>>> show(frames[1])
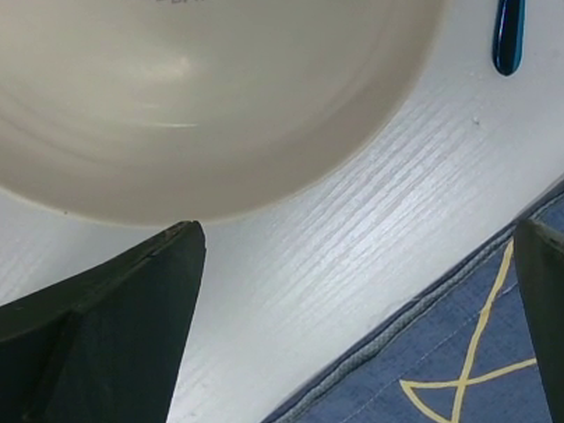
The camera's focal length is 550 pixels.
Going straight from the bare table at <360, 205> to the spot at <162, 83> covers 9.2 cm.
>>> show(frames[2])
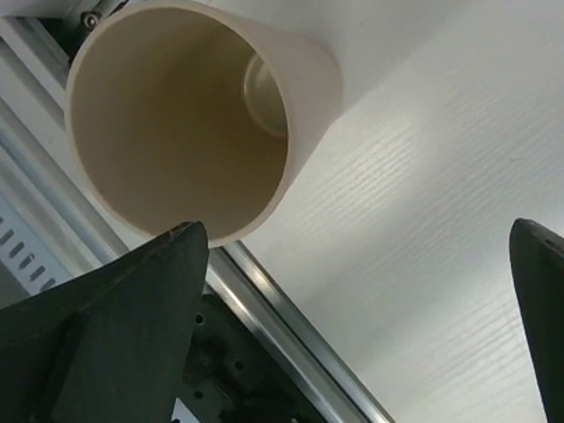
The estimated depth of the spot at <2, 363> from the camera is 7.2 cm.
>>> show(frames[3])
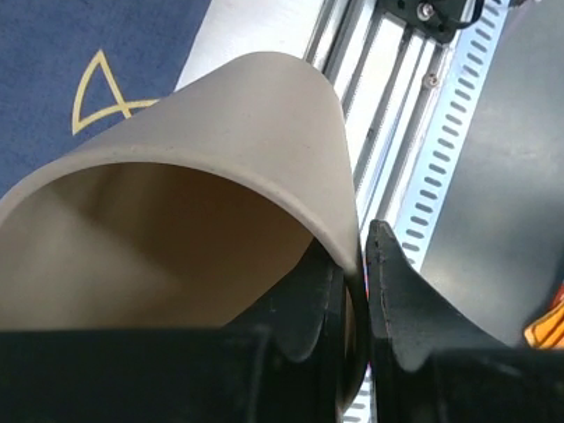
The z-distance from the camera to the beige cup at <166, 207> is 17.8 cm.
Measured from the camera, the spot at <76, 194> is 14.2 cm away.
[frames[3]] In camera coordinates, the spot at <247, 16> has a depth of 35.3 cm.
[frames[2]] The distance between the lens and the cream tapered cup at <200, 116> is 27.0 cm.
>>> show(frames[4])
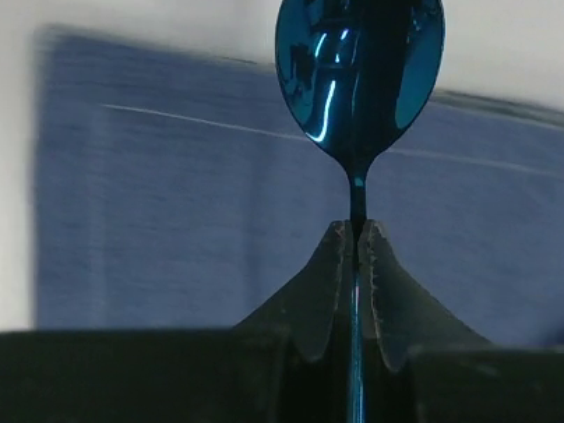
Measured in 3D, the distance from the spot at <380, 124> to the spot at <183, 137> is 9.0 cm.
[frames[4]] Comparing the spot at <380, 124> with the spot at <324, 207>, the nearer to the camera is the spot at <380, 124>.
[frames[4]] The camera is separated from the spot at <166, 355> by 3.6 cm.
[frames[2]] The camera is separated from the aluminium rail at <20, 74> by 36.1 cm.
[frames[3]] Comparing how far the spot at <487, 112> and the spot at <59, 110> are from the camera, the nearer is the spot at <59, 110>.
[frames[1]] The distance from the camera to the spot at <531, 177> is 22.0 cm.
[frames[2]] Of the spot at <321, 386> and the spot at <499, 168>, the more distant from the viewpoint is the spot at <321, 386>.
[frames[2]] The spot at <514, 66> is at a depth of 26.1 cm.
